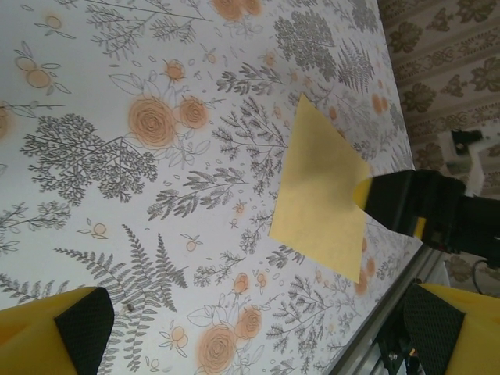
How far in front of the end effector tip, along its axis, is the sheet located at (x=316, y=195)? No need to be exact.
28 centimetres ahead.

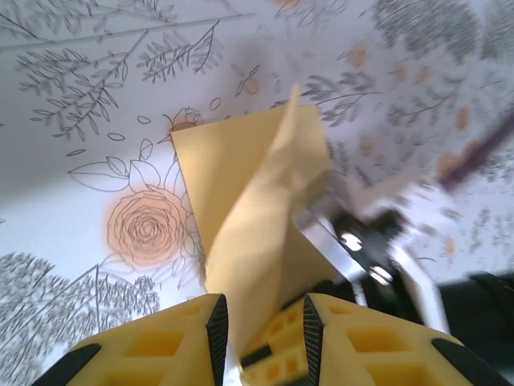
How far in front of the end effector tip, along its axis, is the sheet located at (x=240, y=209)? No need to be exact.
7 centimetres ahead.

